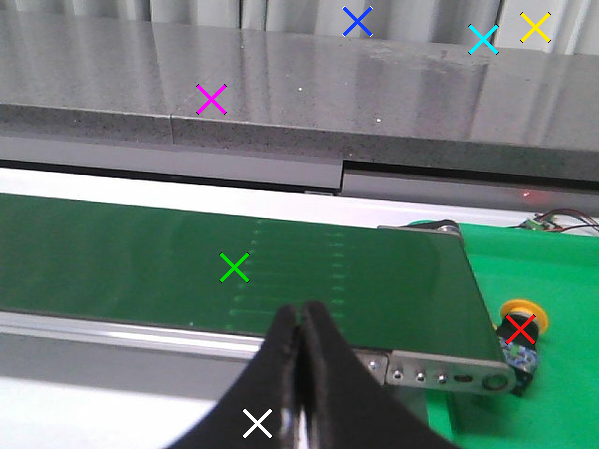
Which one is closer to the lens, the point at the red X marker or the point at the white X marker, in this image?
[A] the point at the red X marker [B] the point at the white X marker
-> [B]
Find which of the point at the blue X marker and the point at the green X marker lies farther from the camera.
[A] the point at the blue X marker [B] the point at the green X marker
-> [A]
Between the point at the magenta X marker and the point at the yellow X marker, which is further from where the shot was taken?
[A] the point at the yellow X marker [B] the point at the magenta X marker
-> [A]
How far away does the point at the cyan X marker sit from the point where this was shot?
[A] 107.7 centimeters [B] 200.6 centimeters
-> [A]
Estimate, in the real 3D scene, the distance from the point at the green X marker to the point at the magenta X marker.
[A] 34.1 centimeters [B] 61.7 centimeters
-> [A]
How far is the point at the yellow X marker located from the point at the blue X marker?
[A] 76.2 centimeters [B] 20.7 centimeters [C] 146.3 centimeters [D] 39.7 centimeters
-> [D]
